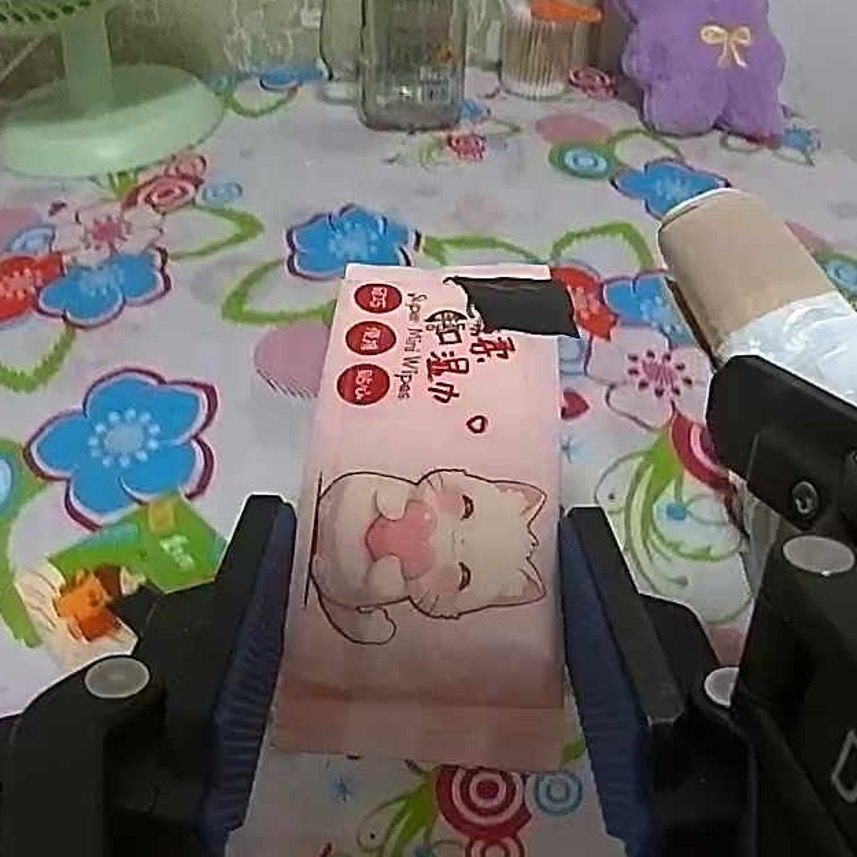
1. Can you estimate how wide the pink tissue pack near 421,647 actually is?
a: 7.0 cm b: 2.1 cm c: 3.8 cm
c
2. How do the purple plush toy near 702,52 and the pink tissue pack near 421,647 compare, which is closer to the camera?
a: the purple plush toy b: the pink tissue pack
b
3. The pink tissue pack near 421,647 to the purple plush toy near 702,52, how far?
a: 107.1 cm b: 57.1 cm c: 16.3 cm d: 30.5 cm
b
